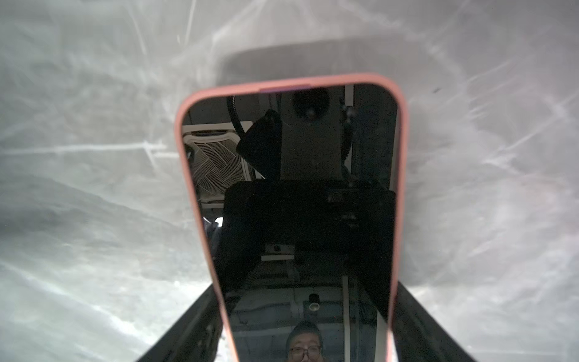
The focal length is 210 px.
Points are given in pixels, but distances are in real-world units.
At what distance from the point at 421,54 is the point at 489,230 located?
7.9 cm

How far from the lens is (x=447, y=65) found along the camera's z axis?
0.071 metres

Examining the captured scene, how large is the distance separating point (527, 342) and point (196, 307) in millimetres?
167

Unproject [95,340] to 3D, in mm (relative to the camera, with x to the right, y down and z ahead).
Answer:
(-108, 83, 126)

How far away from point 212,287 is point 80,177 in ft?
0.244

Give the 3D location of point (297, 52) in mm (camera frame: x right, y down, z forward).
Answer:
(3, -45, 75)

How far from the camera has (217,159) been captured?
0.073 meters

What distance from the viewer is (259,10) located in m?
0.072

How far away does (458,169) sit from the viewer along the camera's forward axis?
0.081 m

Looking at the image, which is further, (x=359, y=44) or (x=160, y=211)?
(x=160, y=211)

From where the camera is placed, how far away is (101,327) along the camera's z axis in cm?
12.3

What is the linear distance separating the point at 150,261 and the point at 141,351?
0.058m

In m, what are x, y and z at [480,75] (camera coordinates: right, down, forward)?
(0.071, -0.037, 0.071)

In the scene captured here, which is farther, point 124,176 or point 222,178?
point 124,176

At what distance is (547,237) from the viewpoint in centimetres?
8.7

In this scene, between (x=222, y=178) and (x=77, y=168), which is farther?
(x=77, y=168)

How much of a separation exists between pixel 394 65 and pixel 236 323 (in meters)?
0.115

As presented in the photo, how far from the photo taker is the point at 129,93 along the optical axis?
0.279ft

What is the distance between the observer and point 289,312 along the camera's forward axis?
86 mm

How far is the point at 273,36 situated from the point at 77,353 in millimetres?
191

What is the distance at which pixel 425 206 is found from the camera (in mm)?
87
